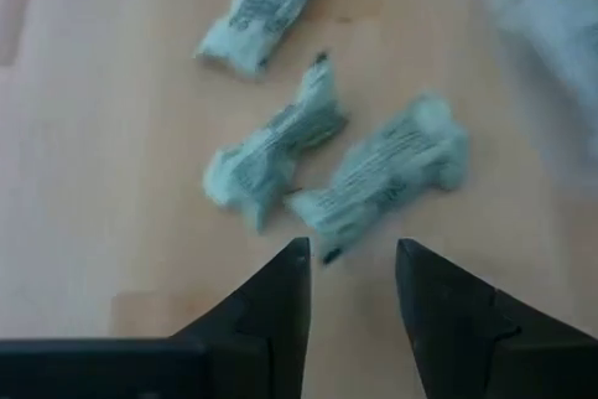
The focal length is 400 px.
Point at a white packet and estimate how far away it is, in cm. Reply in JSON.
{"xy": [409, 157], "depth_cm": 11.8}
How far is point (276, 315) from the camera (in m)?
0.066
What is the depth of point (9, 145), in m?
0.133
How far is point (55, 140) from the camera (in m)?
0.133
